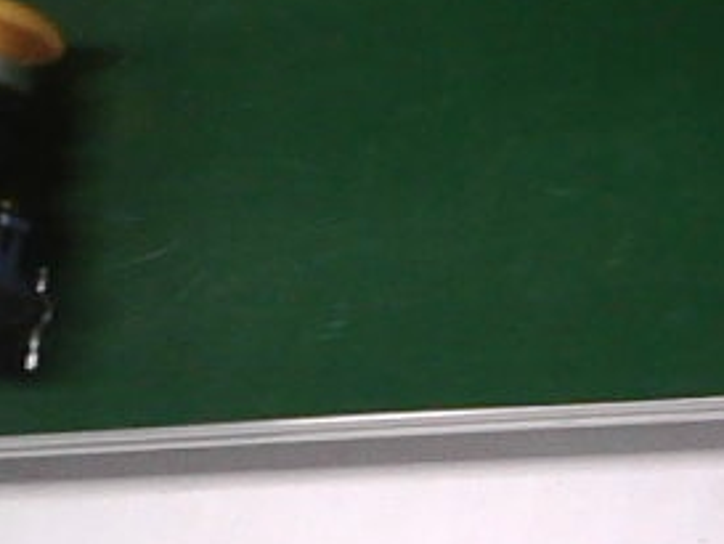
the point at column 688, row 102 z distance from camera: 257 millimeters.
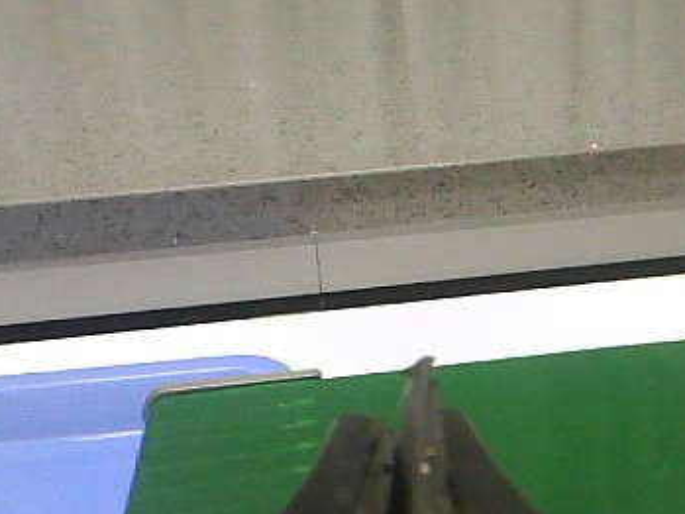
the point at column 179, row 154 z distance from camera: 632 millimeters.
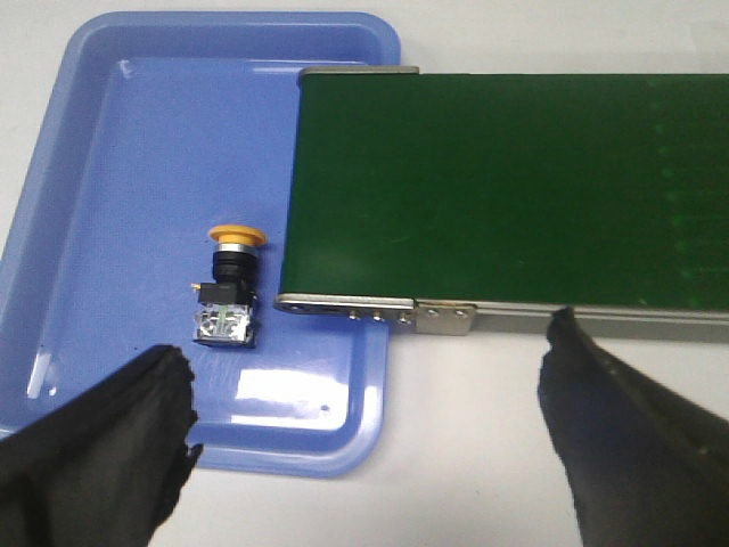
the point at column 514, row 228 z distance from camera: 317 millimeters.
